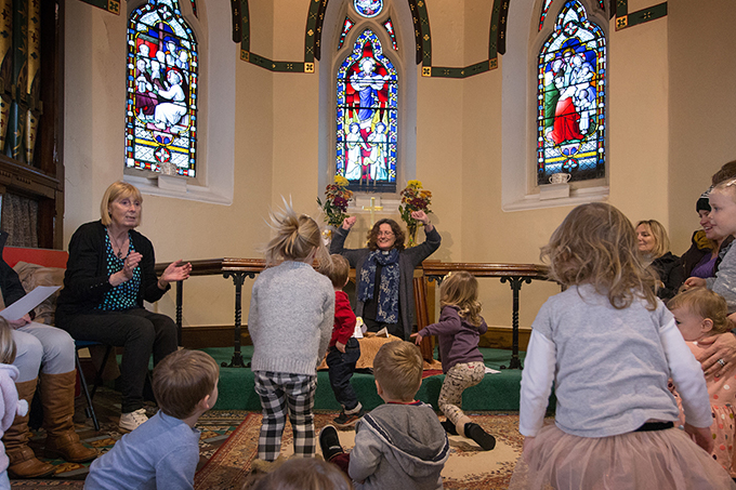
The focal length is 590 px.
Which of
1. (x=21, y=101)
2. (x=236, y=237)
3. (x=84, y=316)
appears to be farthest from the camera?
(x=236, y=237)

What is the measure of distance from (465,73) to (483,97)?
0.46 m

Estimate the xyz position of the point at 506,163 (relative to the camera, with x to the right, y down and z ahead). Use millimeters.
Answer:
(1685, -983, 7253)

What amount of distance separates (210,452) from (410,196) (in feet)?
14.0

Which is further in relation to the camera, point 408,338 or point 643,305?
point 408,338

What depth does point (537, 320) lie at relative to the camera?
161 centimetres

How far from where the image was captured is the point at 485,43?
7.52 metres

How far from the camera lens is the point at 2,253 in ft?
11.7

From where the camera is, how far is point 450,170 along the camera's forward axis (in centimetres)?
766

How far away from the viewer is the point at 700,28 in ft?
17.2

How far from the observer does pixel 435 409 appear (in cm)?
413

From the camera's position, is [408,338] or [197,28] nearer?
[408,338]

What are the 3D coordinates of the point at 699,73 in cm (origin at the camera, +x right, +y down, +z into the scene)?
(293, -152, 525)

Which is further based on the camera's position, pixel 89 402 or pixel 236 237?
pixel 236 237

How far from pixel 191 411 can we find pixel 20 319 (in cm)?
153

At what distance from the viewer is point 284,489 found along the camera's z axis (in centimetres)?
107

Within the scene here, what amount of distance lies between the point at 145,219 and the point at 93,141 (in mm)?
885

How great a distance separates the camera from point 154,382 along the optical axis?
2.08 m

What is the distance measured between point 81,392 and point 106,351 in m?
0.52

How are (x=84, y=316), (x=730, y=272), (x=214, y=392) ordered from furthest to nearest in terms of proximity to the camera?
(x=84, y=316) > (x=730, y=272) > (x=214, y=392)

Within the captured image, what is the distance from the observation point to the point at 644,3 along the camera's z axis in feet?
19.6

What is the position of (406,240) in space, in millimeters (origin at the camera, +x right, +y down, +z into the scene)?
(450, -45, 6902)

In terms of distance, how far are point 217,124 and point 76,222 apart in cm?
211
